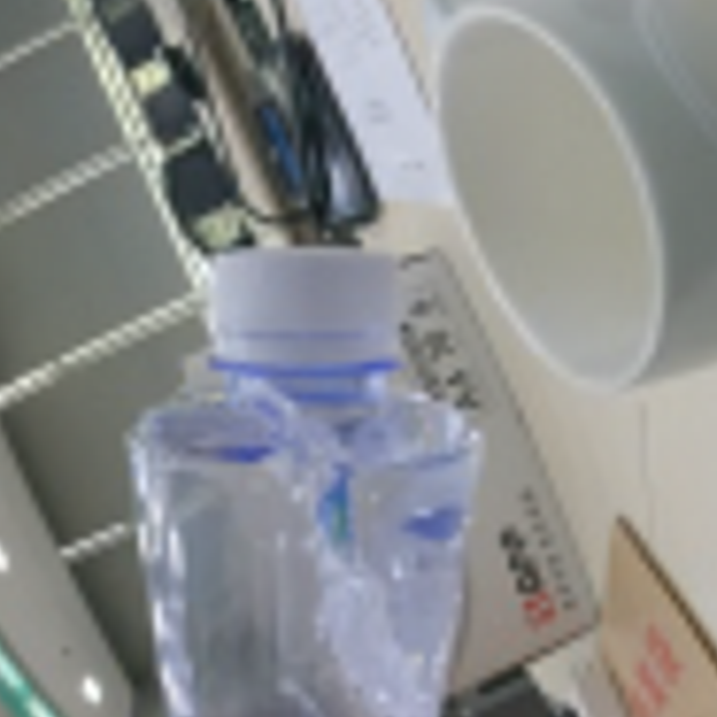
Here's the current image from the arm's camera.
Depth estimate for the white cup seen at (674, 158), please.
Answer:
8.9 cm.
Out of the surface at (65, 636) and the surface at (212, 11), which is closer in?
Answer:
The surface at (212, 11) is nearer the lens.
What's farther from the viewpoint: the surface at (57, 127) or the surface at (620, 489)?
Answer:
That's the surface at (57, 127).
Estimate depth: the surface at (119, 296).
Answer:
The depth is 496.0 cm.
Is the surface at (566, 566) located more distant from the camera compared to the surface at (451, 80)? Answer yes or no.
Answer:
yes
